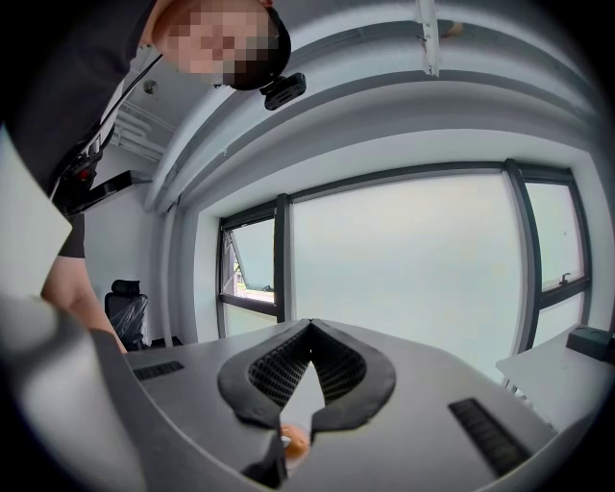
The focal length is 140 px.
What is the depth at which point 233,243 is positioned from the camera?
1503 millimetres

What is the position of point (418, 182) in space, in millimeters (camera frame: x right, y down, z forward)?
(654, -382, 720)

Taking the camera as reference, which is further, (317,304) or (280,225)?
(280,225)

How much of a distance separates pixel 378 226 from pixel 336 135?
1.790ft

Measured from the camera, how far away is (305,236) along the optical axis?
1.03 m

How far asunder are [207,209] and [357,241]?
52.72 inches

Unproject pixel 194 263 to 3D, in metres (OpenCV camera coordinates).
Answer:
(-1.103, 0.177, 1.164)

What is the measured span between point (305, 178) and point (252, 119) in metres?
0.44

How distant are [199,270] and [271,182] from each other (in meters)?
1.10

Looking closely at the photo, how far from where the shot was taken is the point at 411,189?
73.6cm

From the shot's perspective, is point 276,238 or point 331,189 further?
point 276,238

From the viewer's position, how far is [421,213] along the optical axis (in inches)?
27.72

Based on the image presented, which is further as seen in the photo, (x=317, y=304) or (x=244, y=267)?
(x=244, y=267)

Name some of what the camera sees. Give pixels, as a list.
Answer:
- food (294, 441)

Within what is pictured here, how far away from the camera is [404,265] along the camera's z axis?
725mm

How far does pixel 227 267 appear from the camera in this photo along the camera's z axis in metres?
1.43

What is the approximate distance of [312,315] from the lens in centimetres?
93.7

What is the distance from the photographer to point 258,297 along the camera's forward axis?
1444 millimetres
